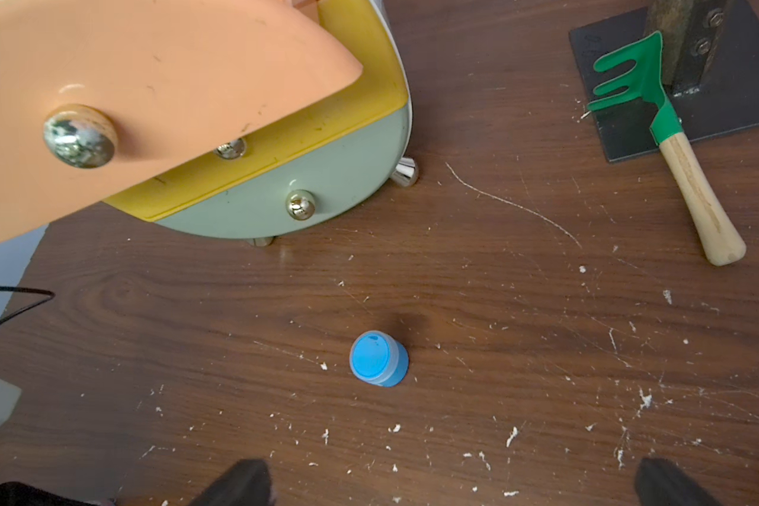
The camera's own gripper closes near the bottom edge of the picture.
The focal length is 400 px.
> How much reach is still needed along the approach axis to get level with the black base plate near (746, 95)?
0.271m more.
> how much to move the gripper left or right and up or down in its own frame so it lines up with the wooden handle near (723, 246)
The gripper should go 0.189m to the right and 0.023m down.
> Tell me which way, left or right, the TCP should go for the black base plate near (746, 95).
Hmm, right.
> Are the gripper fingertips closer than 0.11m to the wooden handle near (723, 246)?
nope
